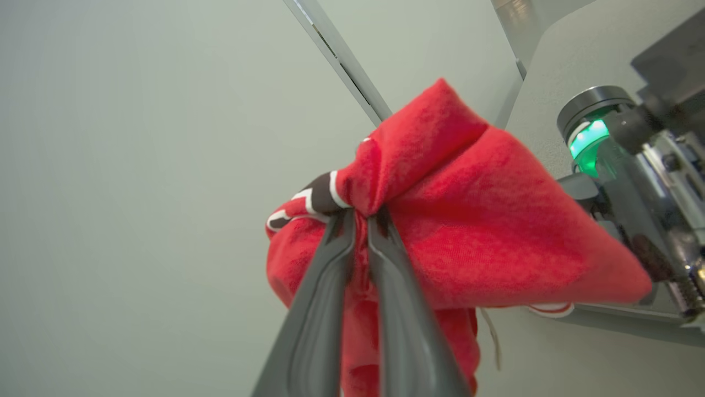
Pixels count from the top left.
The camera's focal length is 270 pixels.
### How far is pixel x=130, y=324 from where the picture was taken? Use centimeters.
About 38.4 centimeters from the camera.

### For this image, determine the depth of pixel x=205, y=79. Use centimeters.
46.1 centimeters.

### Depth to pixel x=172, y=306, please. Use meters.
It's about 0.421 meters away.

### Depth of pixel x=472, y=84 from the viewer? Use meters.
Approximately 0.984 meters.

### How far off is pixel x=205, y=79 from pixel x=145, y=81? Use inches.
Somewhere around 3.6 inches.

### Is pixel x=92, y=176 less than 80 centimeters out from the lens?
Yes

